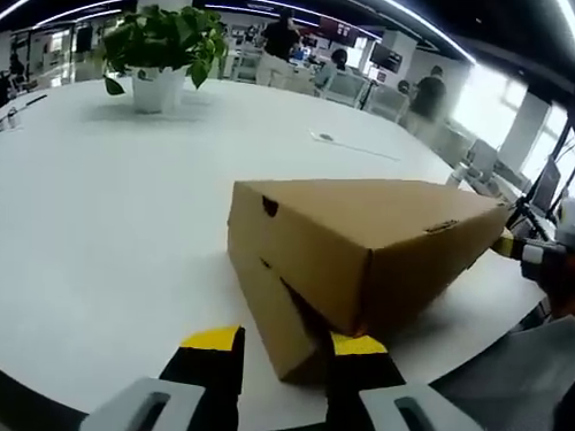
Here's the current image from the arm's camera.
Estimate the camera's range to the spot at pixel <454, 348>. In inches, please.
about 8.7 in
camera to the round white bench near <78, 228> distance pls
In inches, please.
about 8.5 in
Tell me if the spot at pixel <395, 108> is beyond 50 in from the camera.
yep
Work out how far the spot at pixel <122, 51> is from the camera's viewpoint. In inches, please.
about 12.9 in
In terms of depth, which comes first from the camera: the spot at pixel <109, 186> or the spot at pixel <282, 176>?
the spot at pixel <109, 186>
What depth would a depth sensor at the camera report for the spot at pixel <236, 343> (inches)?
about 3.5 in
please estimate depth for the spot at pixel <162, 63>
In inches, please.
about 16.2 in
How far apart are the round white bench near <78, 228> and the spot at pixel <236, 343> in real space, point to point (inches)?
about 10.6 in
